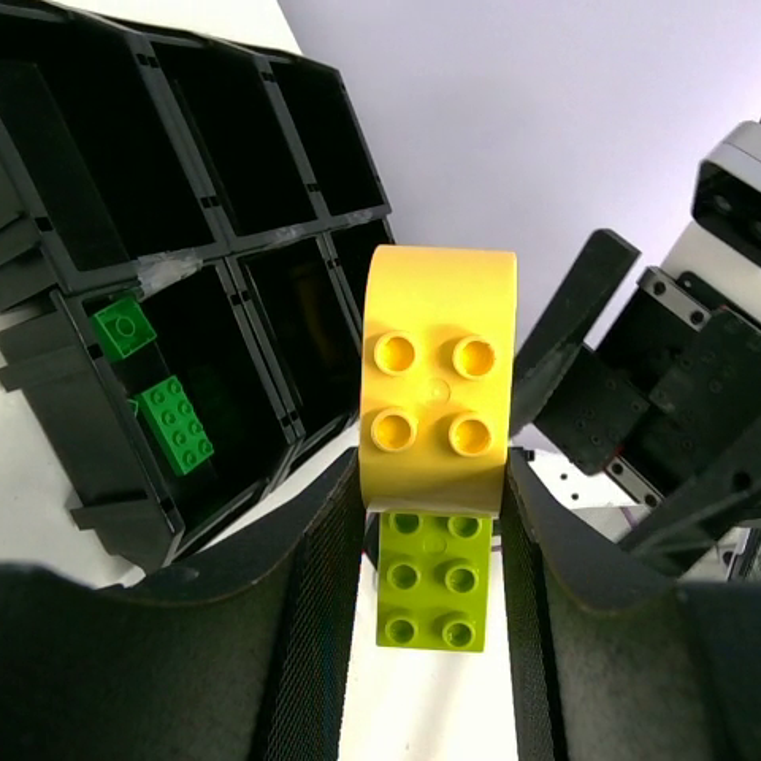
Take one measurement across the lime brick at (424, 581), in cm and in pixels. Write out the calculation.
Actual span: about 2.7 cm
Opposite edges: (378, 579), (487, 585)
Apparent span = sqrt((487 - 378)^2 + (585 - 579)^2) = 109 px
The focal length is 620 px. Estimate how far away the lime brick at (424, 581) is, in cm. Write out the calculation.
Depth = focal length * actual span / apparent span = 620 * 2.7 / 109 = 15.4 cm
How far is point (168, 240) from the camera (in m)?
0.41
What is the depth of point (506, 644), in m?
0.88
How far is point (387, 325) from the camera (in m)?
0.13
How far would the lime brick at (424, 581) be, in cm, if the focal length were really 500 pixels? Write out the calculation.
Depth = focal length * actual span / apparent span = 500 * 2.7 / 109 = 12.4 cm
